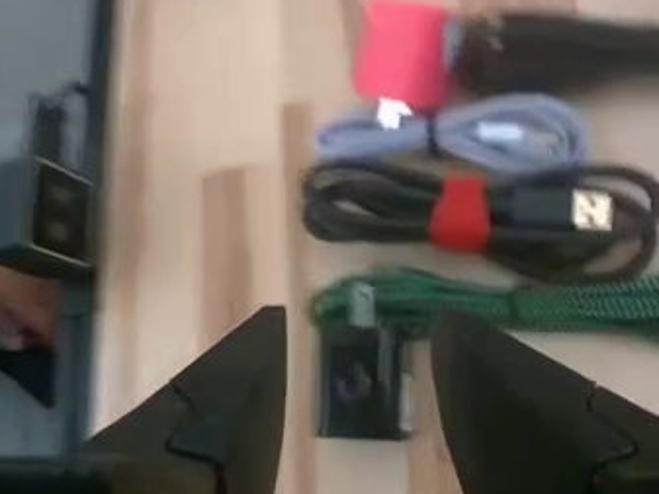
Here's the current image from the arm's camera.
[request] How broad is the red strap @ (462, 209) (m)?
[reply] 0.019 meters
